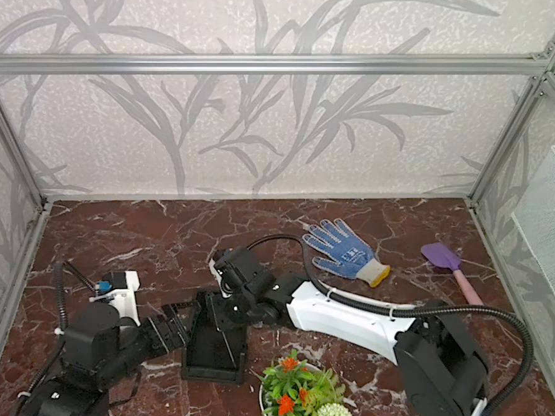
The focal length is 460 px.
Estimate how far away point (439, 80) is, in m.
1.030
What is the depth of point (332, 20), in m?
0.923
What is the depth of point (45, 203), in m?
1.257
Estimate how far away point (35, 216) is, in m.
1.262
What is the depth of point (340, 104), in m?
1.071
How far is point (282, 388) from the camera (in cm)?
73.3
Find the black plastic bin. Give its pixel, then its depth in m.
(214, 351), 0.967 m
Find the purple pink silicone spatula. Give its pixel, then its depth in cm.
(438, 253), 111.2 cm
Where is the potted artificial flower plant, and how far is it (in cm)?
(300, 406), 72.4 cm
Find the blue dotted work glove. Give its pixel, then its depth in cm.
(350, 257), 110.8 cm
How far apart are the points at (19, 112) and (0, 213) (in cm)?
24.2
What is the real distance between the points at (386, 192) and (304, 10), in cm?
57.1
